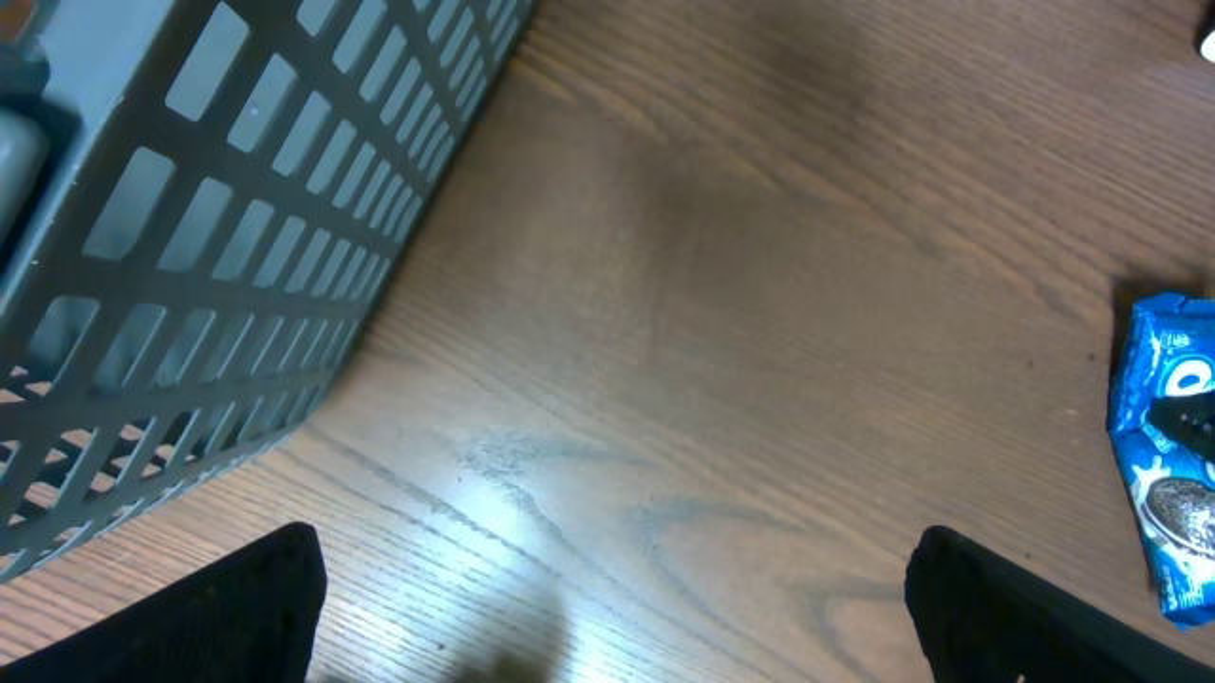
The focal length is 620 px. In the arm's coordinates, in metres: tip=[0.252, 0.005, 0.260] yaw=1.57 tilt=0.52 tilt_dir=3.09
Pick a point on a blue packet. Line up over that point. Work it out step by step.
Blue packet: pixel (1166, 369)
Going straight down, the gripper lands at: (595, 426)
Offset right in the picture ≈ 0.331 m
Offset up in the picture ≈ 0.038 m
Picture right, in the arm's axes = (cos(yaw), sin(yaw)) = (cos(1.57), sin(1.57)) = (0.001, 1.000)
Picture up, in the arm's axes = (-sin(yaw), cos(yaw)) = (-1.000, 0.001)
Move = offset right × picture right + offset up × picture up = 0.331 × (0.001, 1.000) + 0.038 × (-1.000, 0.001) = (-0.038, 0.331) m
New position = tip + move = (0.252, 0.005) + (-0.038, 0.331) = (0.214, 0.336) m
Distance to move = √((-0.038)² + 0.331²) = 0.333 m
Lined up before moving (within 0.02 m)? 0.333 ≥ 0.02, so no
